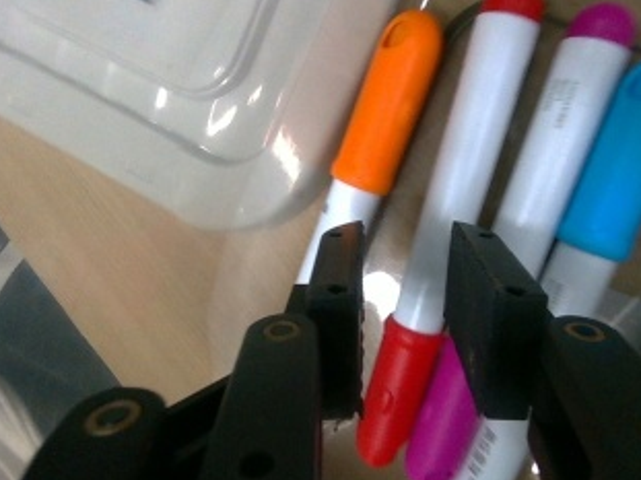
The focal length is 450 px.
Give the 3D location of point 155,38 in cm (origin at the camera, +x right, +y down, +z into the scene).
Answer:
(-5.2, -6.4, 14.7)

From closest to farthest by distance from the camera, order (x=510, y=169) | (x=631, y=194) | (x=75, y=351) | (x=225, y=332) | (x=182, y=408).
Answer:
1. (x=182, y=408)
2. (x=631, y=194)
3. (x=510, y=169)
4. (x=225, y=332)
5. (x=75, y=351)

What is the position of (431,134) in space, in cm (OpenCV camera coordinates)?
(3.3, -3.1, 12.8)

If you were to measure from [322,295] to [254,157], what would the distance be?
0.08 meters

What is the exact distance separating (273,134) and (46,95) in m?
0.09

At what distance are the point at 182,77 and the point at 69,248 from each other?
3.42 inches

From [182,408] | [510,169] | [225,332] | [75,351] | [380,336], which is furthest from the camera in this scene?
[75,351]

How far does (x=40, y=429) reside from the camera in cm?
21.6

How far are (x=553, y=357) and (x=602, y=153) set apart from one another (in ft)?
0.20

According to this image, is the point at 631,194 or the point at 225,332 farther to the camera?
the point at 225,332

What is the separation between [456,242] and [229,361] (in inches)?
4.22

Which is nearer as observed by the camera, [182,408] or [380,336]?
[182,408]

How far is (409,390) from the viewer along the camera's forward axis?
12.6 centimetres

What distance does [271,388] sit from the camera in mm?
60

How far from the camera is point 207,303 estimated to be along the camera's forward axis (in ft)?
0.55

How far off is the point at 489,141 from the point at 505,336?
0.190 ft

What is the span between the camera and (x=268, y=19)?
133 millimetres

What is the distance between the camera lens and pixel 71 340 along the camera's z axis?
19.5cm

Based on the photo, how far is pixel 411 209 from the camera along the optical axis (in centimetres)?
13.4

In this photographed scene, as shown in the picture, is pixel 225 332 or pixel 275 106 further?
pixel 225 332

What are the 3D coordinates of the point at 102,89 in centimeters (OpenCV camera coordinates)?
(-7.3, -5.1, 15.8)

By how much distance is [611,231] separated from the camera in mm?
99

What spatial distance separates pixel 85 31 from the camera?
0.16m
